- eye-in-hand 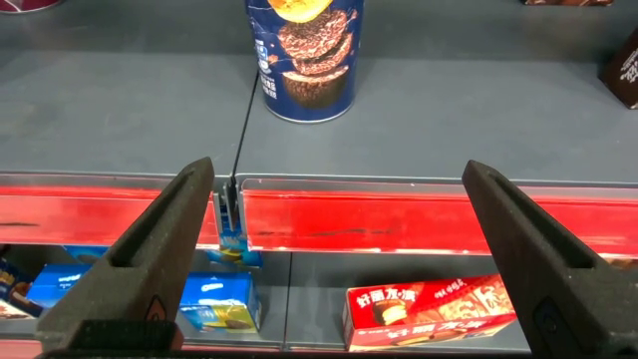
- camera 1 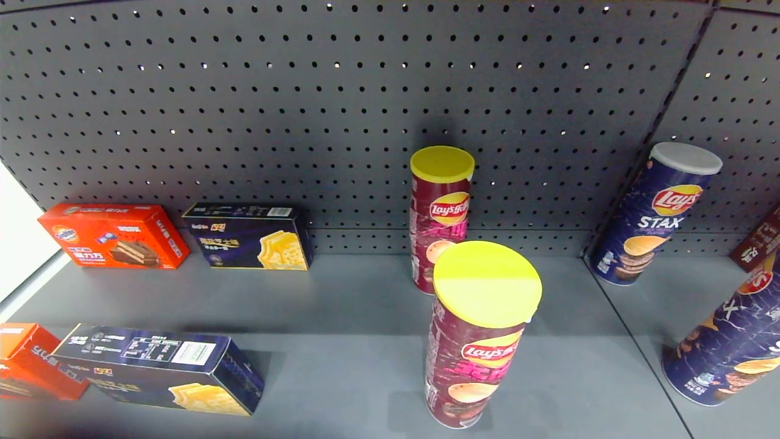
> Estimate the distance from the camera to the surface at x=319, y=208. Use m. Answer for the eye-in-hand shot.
0.195 metres.
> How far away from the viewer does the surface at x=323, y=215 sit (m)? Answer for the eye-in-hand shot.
0.197 metres.
